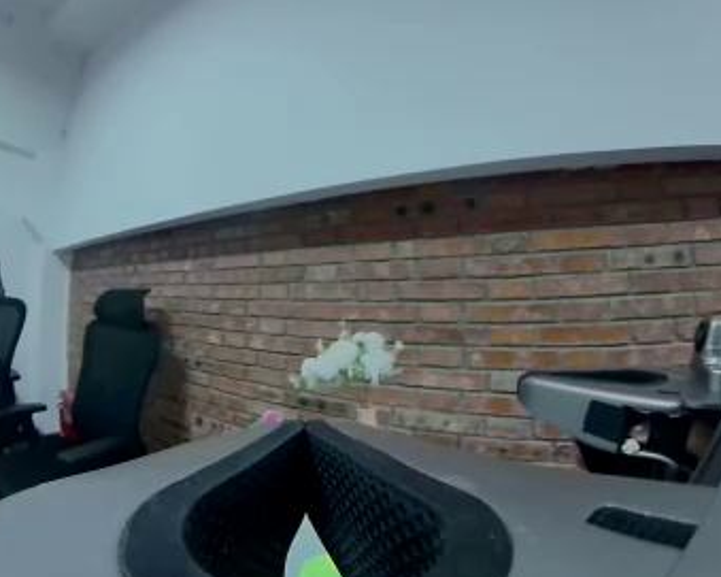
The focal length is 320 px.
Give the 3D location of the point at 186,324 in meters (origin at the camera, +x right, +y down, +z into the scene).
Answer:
(-0.731, 0.165, 1.238)

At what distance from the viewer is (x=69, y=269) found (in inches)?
68.56

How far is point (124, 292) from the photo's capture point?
1.167 m

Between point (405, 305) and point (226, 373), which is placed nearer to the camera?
point (405, 305)

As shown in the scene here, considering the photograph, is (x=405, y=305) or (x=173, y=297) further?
(x=173, y=297)

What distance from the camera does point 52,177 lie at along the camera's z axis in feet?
5.360

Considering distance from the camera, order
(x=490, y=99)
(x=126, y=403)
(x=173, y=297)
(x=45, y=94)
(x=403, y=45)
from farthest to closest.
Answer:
1. (x=45, y=94)
2. (x=173, y=297)
3. (x=126, y=403)
4. (x=403, y=45)
5. (x=490, y=99)

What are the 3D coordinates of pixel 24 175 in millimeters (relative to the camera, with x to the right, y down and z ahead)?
(-2339, -773, 1442)

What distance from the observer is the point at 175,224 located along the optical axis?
45.95 inches

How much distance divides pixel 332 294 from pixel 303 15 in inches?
39.60

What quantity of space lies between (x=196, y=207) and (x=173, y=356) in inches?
26.80

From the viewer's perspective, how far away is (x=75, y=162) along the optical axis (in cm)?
153.8

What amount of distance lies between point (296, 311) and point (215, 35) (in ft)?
4.163

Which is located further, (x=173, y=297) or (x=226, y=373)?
(x=173, y=297)

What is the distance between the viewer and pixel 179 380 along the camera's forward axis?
123.6 cm

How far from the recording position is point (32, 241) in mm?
1545

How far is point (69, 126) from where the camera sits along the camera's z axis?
1678 millimetres

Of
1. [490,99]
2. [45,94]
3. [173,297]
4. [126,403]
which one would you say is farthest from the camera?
[45,94]

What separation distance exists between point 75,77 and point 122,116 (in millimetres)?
1258

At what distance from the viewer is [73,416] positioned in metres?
1.056

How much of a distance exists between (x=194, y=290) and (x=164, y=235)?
359mm

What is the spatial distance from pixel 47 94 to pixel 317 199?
2554mm

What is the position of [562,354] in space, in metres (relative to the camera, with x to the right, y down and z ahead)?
(0.506, 0.167, 0.765)
